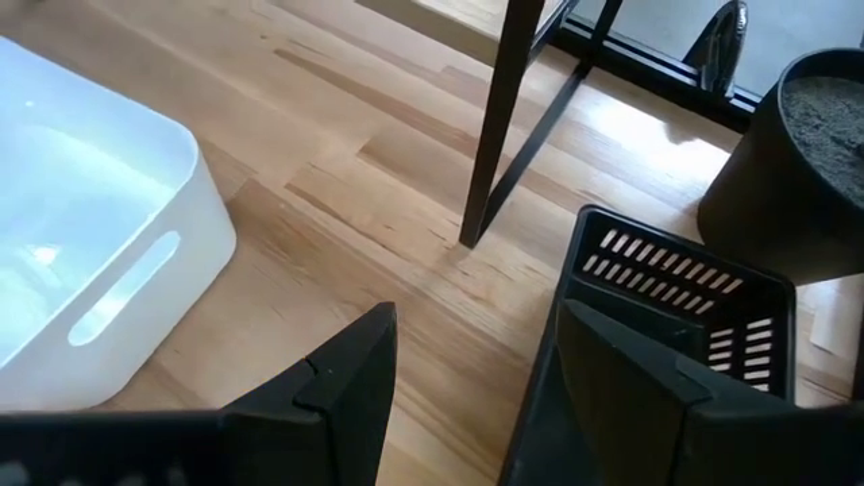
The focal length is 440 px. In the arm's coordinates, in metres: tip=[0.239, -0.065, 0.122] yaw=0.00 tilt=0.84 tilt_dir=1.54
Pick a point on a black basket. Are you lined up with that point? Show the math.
Black basket: pixel (712, 305)
Spot straight below the gripper: (457, 400)
Error right in the image ≈ 0.146 m
Error up in the image ≈ 0.051 m
Image right, in the arm's axes = (cos(yaw), sin(yaw)) = (cos(0.00), sin(0.00)) = (1.000, 0.000)
Image up, in the arm's axes = (-sin(yaw), cos(yaw)) = (0.000, 1.000)
Move = error right × image right + error up × image up = 0.146 × (1.000, 0.000) + 0.051 × (0.000, 1.000) = (0.146, 0.051) m
Target = tip + move = (0.239, -0.065) + (0.146, 0.051) = (0.385, -0.014) m
Length of the move = √(0.146² + 0.051²) = 0.155 m
Lined up (within 0.02 m)? 0.155 ≥ 0.02, so no
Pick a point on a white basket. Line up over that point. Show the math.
White basket: pixel (97, 238)
Spot straight below the gripper: (457, 400)
Error right in the image ≈ -0.213 m
Error up in the image ≈ 0.087 m
Image right, in the arm's axes = (cos(yaw), sin(yaw)) = (cos(0.00), sin(0.00)) = (1.000, 0.000)
Image up, in the arm's axes = (-sin(yaw), cos(yaw)) = (0.000, 1.000)
Move = error right × image right + error up × image up = -0.213 × (1.000, 0.000) + 0.087 × (0.000, 1.000) = (-0.213, 0.087) m
Target = tip + move = (0.239, -0.065) + (-0.213, 0.087) = (0.026, 0.022) m
Length of the move = √((-0.213)² + 0.087²) = 0.230 m
Lined up before the move (within 0.02 m)? 0.230 ≥ 0.02, so no
